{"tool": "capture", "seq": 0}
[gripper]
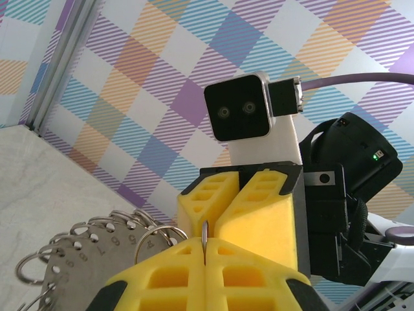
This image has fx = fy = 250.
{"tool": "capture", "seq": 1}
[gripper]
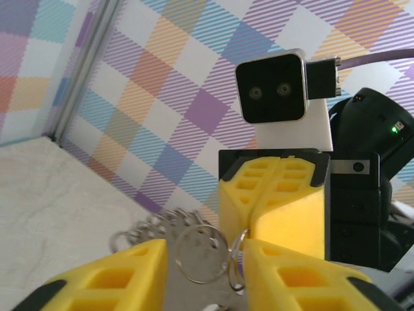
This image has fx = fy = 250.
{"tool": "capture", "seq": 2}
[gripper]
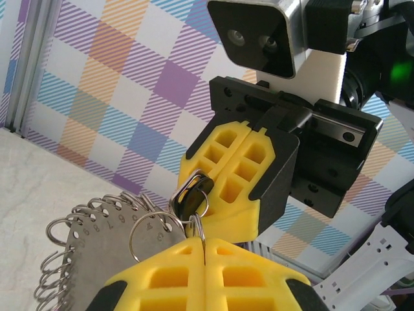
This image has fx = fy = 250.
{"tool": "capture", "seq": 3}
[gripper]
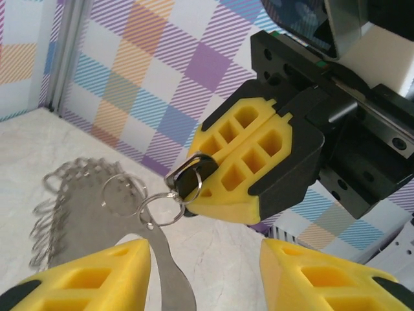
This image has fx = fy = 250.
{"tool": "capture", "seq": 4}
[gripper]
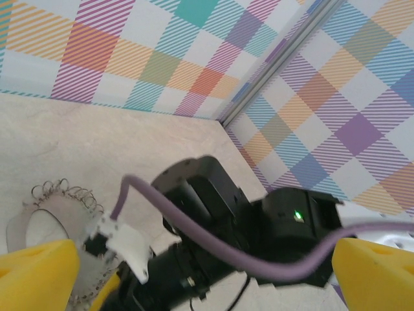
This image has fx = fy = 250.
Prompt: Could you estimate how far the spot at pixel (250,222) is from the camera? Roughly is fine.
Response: 24cm

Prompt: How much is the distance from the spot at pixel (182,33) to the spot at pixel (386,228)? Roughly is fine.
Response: 55cm

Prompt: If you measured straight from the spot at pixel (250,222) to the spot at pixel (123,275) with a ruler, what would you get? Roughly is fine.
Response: 14cm

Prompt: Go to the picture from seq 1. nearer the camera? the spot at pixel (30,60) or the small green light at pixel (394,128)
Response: the small green light at pixel (394,128)

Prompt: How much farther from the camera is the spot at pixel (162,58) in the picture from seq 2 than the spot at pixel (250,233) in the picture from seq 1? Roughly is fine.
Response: 51cm

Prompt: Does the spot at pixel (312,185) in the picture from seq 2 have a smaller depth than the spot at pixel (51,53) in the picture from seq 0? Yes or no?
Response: yes

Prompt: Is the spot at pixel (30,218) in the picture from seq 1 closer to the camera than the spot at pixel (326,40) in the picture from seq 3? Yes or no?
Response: no

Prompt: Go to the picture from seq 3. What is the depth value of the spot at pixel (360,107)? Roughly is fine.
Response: 11cm

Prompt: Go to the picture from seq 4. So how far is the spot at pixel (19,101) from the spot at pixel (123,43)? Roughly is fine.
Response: 23cm

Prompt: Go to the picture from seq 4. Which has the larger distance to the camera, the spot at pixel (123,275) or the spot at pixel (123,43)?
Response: the spot at pixel (123,43)

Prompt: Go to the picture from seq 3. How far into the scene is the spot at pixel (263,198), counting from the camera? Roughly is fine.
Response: 11cm

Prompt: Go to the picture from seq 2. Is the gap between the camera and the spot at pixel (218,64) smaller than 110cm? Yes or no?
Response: yes

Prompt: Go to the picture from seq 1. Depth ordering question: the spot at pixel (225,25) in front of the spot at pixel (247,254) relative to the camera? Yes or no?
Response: no

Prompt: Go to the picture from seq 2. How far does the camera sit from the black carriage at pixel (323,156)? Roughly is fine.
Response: 14cm

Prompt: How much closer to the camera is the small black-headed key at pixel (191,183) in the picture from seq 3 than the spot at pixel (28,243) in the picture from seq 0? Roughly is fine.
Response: 30cm

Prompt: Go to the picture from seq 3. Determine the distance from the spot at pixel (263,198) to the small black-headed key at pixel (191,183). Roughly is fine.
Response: 3cm

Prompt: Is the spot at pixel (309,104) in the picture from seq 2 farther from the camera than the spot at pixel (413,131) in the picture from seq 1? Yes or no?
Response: no

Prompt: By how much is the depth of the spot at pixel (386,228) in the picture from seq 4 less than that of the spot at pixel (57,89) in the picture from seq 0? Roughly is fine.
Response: 46cm

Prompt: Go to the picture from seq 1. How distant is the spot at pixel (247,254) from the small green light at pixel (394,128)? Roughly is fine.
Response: 19cm

